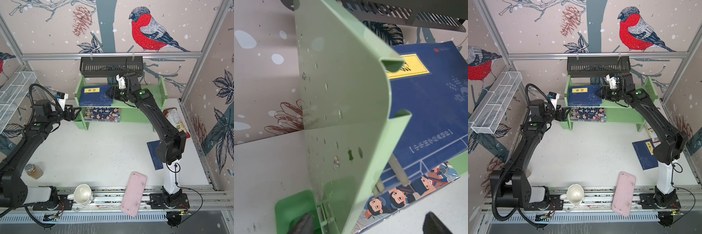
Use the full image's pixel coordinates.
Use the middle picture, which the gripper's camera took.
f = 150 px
[request] Test item: indicate whether the cartoon book at pixel 398,199 is located left or right of the gripper.
[reply] right
[request] If the hand keeps moving straight where it points, how far until the fingertips are level with the cartoon book at pixel 398,199 (mm)? Roughly is fine. Number only.
[reply] 110
